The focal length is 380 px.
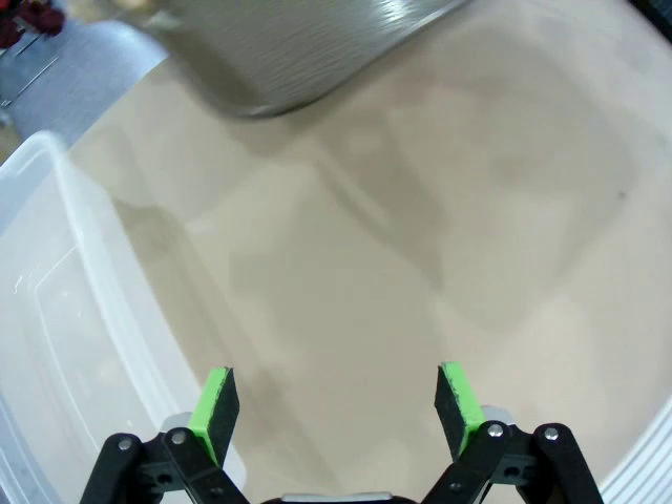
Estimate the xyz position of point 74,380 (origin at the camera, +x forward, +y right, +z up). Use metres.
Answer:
(0.283, -0.244, -0.115)

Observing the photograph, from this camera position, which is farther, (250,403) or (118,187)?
(118,187)

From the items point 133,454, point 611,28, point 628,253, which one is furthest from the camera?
point 611,28

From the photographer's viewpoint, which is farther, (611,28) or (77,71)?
(77,71)

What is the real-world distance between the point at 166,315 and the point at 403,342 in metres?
0.185

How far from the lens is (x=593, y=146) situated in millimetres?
274

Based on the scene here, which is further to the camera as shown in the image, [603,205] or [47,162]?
[603,205]

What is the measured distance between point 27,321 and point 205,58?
12.63 inches

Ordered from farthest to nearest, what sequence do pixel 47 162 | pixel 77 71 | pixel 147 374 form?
pixel 77 71
pixel 47 162
pixel 147 374

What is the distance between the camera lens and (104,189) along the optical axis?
0.305m

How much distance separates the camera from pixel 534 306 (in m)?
0.261

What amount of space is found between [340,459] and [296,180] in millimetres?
215

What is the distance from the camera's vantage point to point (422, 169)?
283 millimetres

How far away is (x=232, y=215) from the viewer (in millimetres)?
289

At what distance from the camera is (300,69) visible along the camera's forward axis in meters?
0.305

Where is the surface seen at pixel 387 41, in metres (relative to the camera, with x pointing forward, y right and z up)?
(0.304, 0.047, 0.195)

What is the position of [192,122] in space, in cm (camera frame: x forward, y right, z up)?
(30.7, -12.7, 12.0)

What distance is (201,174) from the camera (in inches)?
11.71

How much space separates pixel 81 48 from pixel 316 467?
84.53 inches

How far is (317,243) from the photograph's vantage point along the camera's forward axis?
28.0 centimetres

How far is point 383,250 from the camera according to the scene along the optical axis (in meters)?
0.276

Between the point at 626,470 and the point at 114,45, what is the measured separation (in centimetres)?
214.0

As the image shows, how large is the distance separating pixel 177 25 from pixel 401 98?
255 millimetres
